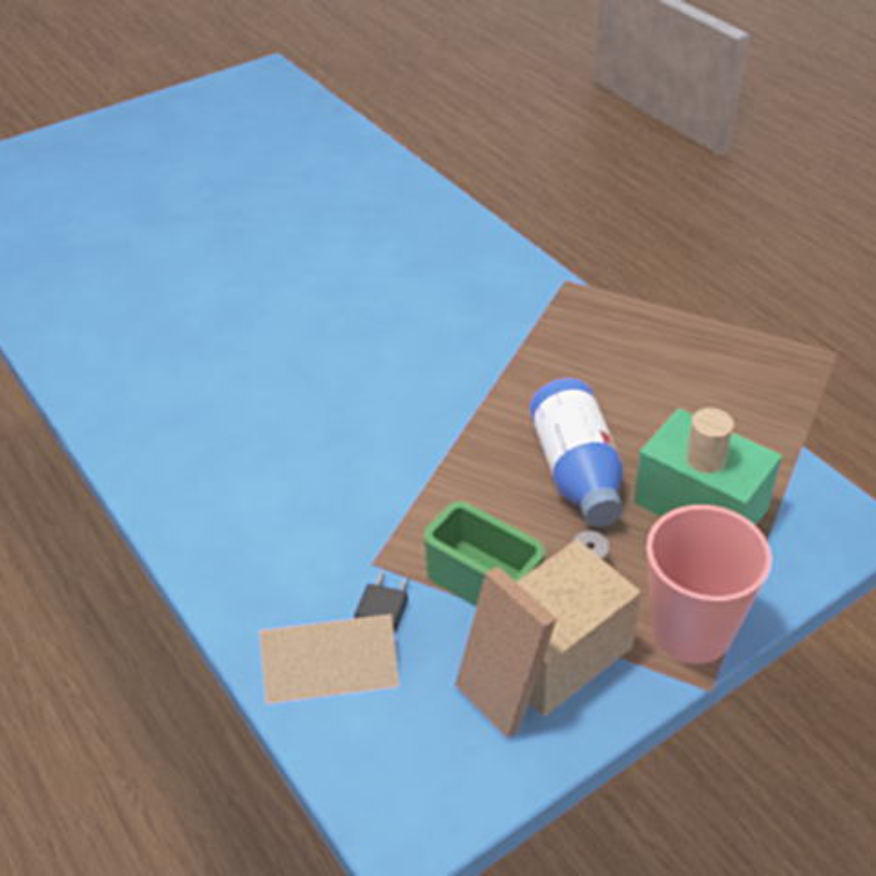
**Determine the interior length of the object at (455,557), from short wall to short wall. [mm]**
73

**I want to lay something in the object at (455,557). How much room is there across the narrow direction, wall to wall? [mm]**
36

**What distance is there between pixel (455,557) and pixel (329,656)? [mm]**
112

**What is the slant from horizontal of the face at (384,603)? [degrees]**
0

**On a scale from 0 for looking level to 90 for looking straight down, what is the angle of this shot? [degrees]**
45

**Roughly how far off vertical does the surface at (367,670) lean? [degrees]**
53

